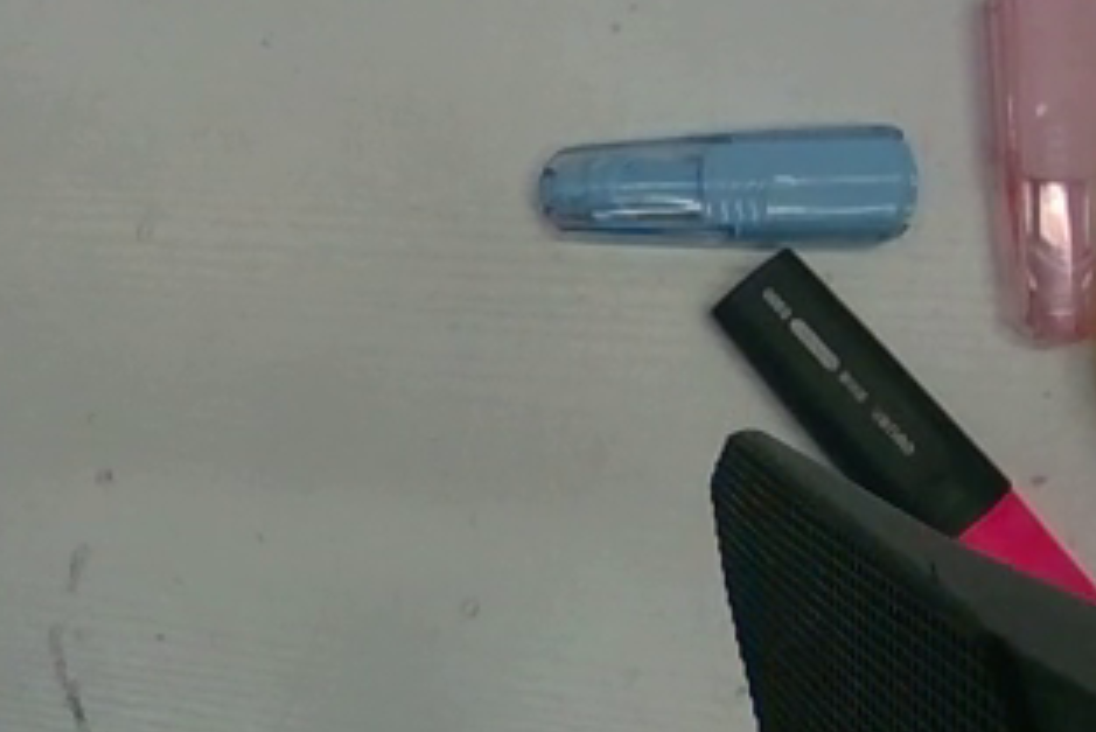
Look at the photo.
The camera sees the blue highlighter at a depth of 12.2 inches.
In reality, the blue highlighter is 1.0 inches wide.
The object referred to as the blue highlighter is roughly 3.4 inches long.
